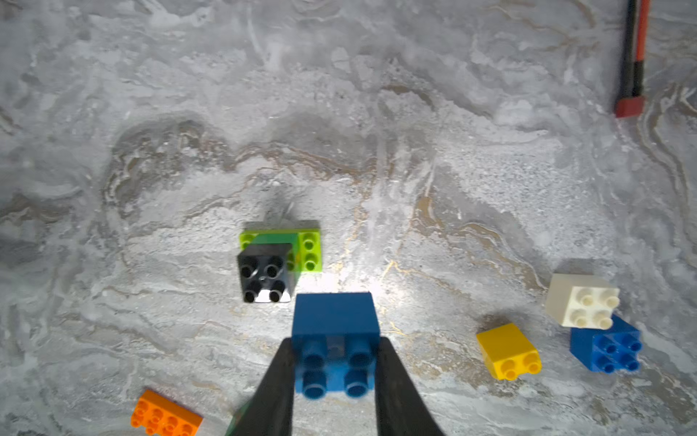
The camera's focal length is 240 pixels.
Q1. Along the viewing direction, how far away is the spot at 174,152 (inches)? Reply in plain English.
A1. Approximately 7.4 inches.

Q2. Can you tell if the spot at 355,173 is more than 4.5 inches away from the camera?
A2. yes

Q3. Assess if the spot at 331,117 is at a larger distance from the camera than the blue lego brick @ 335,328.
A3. yes

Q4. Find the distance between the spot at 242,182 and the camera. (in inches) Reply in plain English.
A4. 7.5 inches or so.

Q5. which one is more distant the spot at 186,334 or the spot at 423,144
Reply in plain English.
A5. The spot at 186,334, it's more distant.

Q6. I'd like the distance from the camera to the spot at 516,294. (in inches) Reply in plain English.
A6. 7.9 inches or so.

